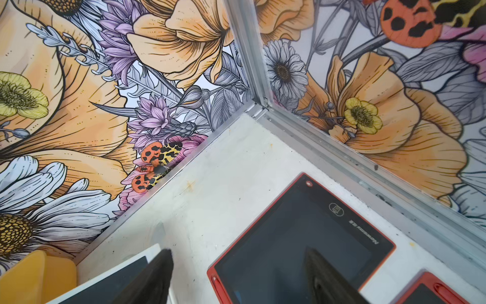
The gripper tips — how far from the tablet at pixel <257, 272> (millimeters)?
197 mm
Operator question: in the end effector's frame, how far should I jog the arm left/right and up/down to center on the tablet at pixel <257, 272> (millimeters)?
right by 27 mm and down by 170 mm
